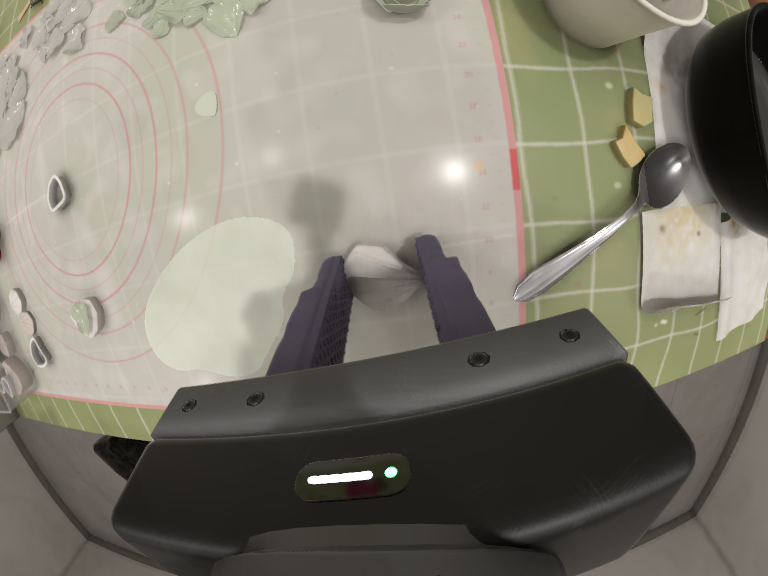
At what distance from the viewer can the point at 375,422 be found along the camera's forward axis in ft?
0.199

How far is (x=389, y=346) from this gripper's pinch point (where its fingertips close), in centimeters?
5.8

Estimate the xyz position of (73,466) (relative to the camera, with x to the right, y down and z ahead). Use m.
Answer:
(-2.098, 1.206, 1.415)

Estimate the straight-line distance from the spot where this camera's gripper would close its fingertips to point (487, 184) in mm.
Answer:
77

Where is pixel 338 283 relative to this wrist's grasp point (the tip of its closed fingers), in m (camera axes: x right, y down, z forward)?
(-0.021, 0.010, -0.027)

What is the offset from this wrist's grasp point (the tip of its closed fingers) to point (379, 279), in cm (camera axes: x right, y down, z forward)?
(-0.2, 0.7, -0.8)

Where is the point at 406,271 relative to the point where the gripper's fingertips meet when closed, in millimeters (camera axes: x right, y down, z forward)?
(12, 3, -9)

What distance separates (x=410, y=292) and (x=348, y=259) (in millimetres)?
37

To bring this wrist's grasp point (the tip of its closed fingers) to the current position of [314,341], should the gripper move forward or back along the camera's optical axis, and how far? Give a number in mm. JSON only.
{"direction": "back", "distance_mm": 75}

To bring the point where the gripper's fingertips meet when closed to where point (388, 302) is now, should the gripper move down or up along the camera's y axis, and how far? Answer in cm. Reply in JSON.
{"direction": "down", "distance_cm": 1.9}

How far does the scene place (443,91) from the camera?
0.171 meters

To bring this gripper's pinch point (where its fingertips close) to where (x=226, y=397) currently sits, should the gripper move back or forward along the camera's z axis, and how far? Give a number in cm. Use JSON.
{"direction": "back", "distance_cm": 11.0}

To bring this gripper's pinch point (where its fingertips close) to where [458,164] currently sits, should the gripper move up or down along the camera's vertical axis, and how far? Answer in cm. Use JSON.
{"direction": "up", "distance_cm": 5.8}

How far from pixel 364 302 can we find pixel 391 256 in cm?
2.9

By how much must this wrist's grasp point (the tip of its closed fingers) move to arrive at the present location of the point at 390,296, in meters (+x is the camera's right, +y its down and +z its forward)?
(0.004, 0.016, -0.005)

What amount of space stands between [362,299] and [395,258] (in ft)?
0.092

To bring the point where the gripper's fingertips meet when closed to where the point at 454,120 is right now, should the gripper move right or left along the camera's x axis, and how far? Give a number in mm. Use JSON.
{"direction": "right", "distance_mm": 40}

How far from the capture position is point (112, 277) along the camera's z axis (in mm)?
210

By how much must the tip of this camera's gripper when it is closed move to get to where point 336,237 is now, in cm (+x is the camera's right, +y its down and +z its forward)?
(-2.7, -1.8, 1.2)

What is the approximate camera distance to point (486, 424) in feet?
0.169
